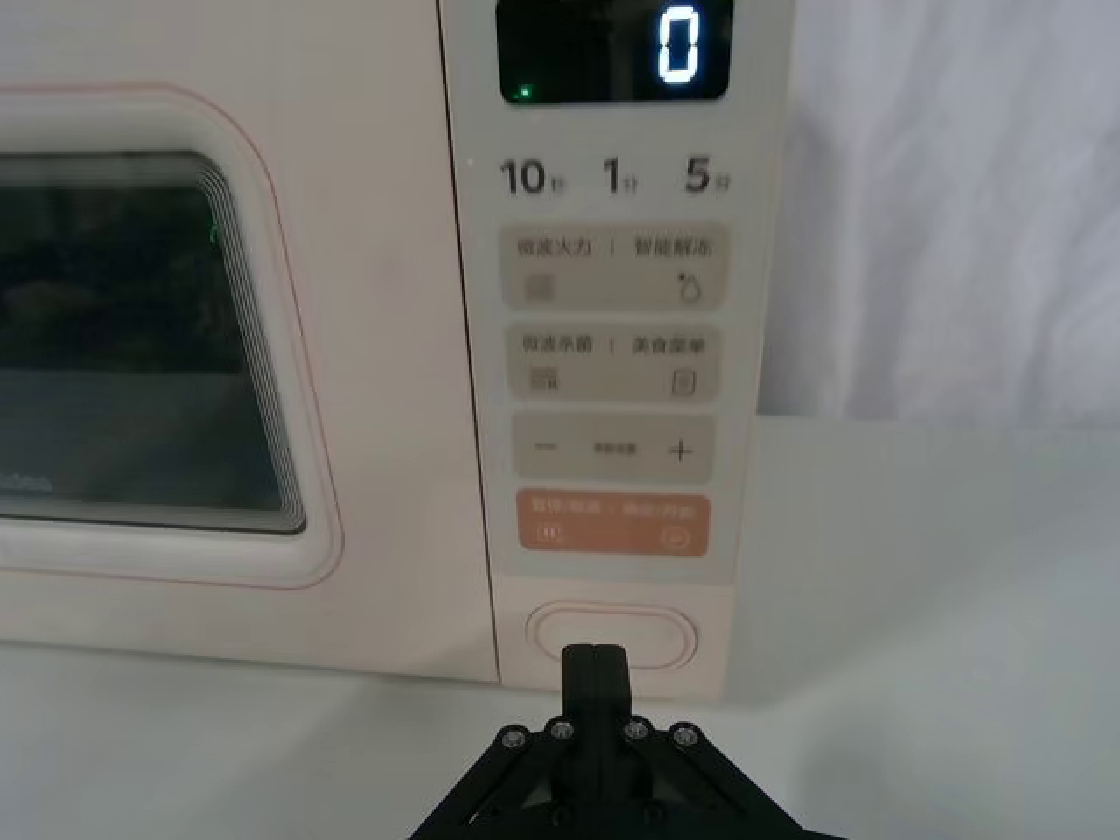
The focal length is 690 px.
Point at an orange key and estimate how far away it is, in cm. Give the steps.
Pixel: (613, 522)
Endpoints: (518, 519), (708, 526)
Span in the image = √((708 − 518)² + (526 − 519)²) = 190 px
Actual span ≈ 5.8 cm
Distance from the camera = focal length × actual span ÷ span in the image = 690 × 5.8 ÷ 190 = 21.1 cm
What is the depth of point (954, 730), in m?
0.25
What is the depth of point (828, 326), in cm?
51.8
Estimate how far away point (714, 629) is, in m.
0.23
